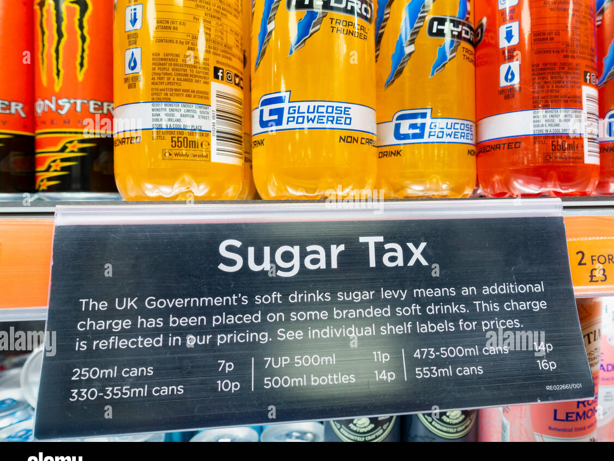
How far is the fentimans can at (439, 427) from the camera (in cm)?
32.1
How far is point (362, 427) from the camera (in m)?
0.31
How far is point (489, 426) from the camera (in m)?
0.35
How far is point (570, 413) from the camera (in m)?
0.31
